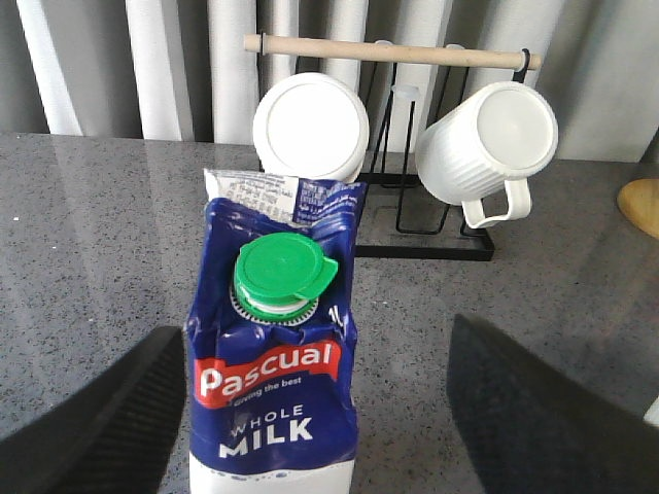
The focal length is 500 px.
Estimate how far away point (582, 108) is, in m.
0.620
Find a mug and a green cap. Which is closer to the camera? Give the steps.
Mug: at (497, 139), depth ≈ 37.1 cm
Green cap: at (284, 272), depth ≈ 16.7 cm
Depths: 16.7 < 37.1
Closer to the camera: green cap
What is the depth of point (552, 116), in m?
0.381
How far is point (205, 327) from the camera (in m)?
0.163
